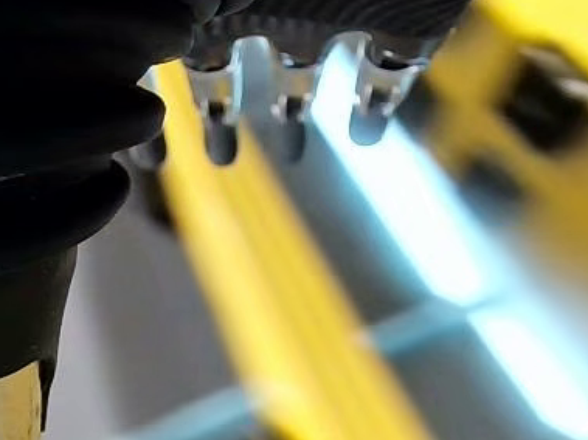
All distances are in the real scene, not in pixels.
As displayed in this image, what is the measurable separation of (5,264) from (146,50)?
0.031m

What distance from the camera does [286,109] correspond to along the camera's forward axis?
175 millimetres

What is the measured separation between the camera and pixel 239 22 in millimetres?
103

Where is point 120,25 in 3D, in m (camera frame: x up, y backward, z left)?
(0.022, -0.050, 0.019)

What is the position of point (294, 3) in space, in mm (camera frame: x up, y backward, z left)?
(46, -100, 0)

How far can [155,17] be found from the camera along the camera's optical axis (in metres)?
0.054

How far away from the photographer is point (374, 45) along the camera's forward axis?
13.5 cm

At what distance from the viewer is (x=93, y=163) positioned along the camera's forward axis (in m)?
0.062

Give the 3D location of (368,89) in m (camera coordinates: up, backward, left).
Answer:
(0.045, -0.166, -0.025)

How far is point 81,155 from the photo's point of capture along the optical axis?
53 millimetres

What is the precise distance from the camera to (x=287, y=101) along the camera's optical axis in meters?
0.172

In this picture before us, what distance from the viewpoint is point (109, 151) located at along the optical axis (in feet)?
0.191

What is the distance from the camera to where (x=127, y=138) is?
60 millimetres
